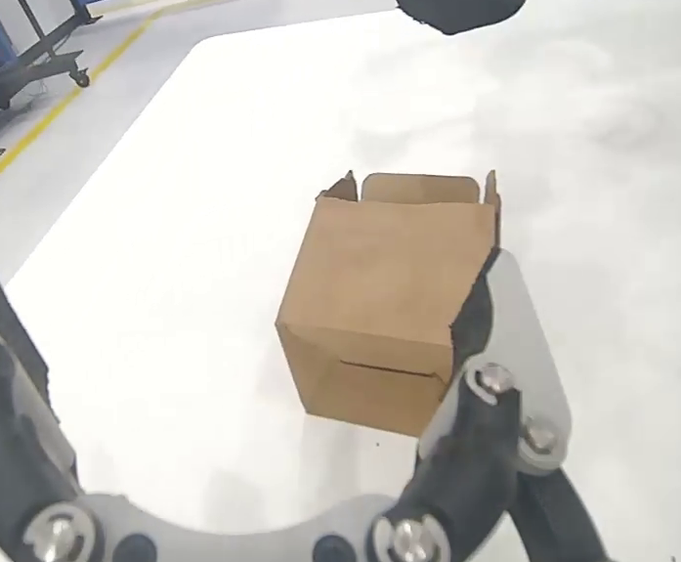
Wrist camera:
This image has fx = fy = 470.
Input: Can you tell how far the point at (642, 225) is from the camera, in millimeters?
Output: roughly 312 millimeters
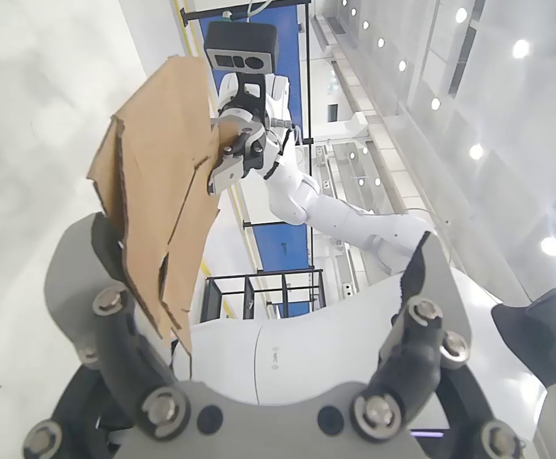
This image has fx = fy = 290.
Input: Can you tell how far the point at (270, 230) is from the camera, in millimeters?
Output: roughly 4428 millimeters
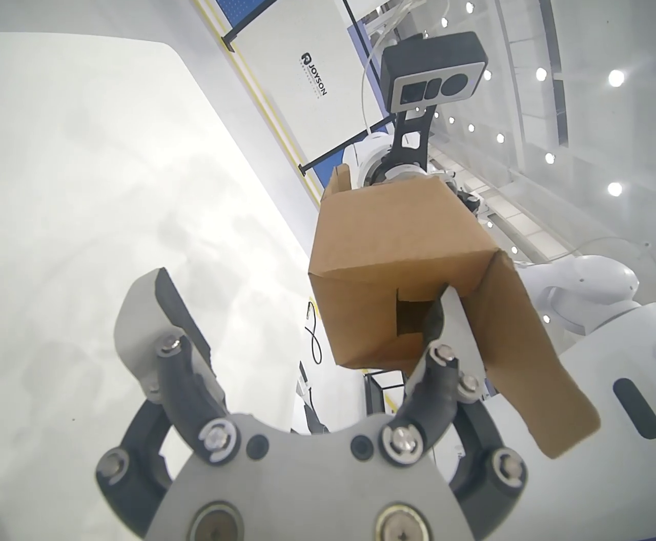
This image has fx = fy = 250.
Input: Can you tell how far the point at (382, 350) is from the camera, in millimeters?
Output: roughly 137 millimeters
